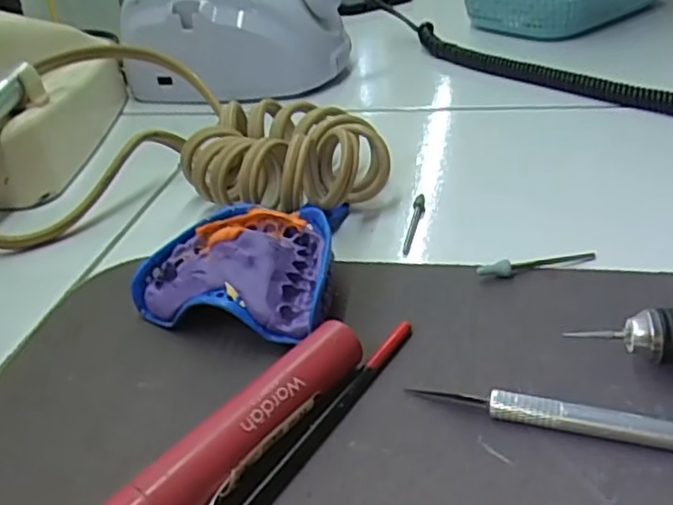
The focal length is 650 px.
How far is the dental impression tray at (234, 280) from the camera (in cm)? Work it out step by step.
Endpoints: (133, 276), (329, 276)
True size ≈ 7.3 cm
Size in pixels = 329 - 133 = 196 px
Distance from the camera = focal length × true size / size in pixels = 650 × 7.3 / 196 = 24.2 cm
